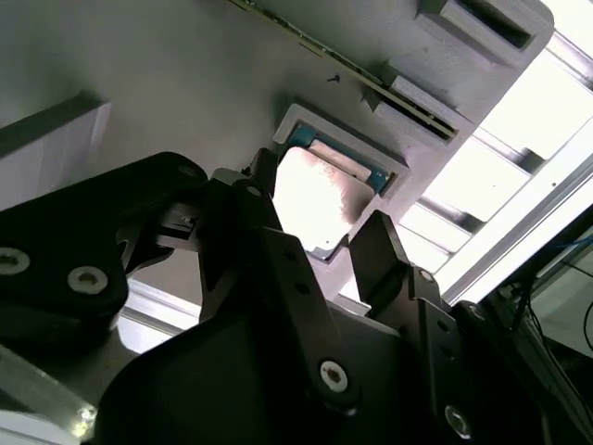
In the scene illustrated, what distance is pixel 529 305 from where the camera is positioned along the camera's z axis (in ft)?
3.673

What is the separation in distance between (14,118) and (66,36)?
48 mm

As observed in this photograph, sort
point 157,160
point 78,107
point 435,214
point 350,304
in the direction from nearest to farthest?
point 157,160
point 78,107
point 435,214
point 350,304

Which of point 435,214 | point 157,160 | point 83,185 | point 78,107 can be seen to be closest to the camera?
point 83,185

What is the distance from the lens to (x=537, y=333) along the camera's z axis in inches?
40.26

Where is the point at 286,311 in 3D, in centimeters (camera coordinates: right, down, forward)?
(-0.2, 1.8, 7.3)

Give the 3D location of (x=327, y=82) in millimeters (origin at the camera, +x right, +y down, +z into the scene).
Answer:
(13, -56, 149)

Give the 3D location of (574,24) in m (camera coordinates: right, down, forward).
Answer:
(0.107, -0.075, 0.140)

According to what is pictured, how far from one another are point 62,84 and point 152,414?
0.153 metres

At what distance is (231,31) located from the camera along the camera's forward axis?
0.141 metres

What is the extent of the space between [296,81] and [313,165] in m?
0.035

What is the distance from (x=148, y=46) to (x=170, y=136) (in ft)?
0.122

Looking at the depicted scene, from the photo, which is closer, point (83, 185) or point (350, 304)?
point (83, 185)

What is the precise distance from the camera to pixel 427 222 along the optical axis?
0.622ft

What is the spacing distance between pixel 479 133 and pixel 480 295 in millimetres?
99

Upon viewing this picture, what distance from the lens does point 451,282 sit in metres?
0.210

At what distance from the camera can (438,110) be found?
0.130m

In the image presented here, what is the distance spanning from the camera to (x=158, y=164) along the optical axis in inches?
4.17

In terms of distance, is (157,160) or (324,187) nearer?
(157,160)

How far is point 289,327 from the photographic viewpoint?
0.231ft

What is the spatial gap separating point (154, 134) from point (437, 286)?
132mm

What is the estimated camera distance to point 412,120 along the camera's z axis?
13.3 cm

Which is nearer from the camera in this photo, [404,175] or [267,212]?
[267,212]
